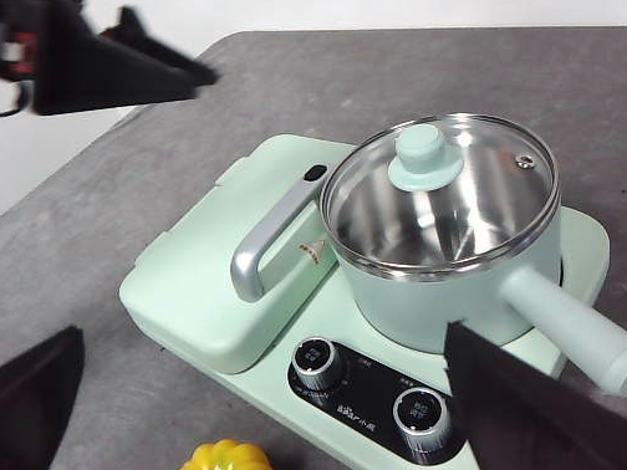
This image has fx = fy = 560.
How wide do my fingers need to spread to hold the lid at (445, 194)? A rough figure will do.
10 cm
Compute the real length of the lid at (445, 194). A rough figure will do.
15 cm
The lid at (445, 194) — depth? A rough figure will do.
37 cm
